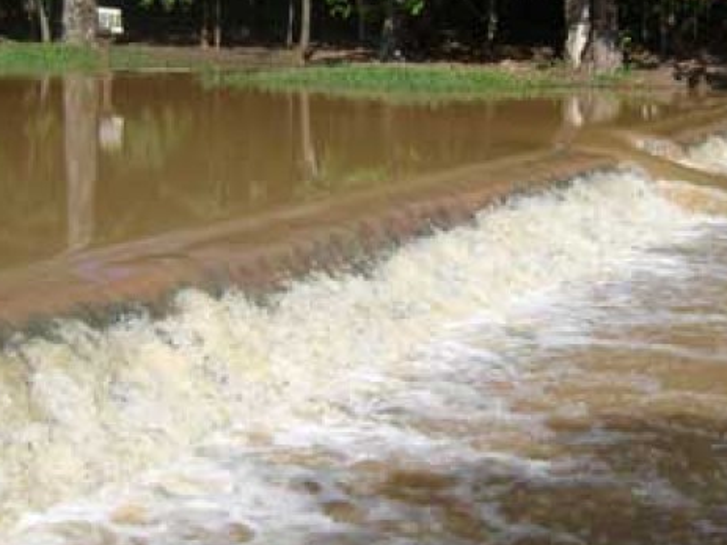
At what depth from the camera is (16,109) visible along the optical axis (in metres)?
15.1

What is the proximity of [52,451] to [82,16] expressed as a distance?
1913 centimetres

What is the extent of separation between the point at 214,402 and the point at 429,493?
1203 mm

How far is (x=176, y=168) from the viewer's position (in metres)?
11.5

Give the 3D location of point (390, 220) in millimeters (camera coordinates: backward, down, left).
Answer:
(-8402, -293, -151)

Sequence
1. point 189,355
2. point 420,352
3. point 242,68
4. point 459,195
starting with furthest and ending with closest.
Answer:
1. point 242,68
2. point 459,195
3. point 420,352
4. point 189,355

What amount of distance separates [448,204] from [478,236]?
27cm

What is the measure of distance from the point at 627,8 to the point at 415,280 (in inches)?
887

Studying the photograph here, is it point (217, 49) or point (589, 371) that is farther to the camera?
point (217, 49)

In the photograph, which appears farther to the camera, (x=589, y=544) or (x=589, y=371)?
(x=589, y=371)

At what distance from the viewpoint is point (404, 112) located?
1671 centimetres

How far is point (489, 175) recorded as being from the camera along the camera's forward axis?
10.1m

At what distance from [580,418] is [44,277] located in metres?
2.31

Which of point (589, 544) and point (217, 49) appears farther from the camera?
point (217, 49)

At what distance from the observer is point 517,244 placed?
9.45 meters

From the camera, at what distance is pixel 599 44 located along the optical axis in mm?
23154

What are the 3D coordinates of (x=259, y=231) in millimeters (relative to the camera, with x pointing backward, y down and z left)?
(-7462, -204, 515)

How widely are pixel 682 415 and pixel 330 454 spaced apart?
5.26ft

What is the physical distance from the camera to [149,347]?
240 inches

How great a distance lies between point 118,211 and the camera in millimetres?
9428

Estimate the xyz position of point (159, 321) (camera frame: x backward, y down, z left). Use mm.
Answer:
(-6240, 202, 845)

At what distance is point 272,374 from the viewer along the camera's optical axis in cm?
663

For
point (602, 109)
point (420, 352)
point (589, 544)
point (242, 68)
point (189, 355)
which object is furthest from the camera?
point (242, 68)
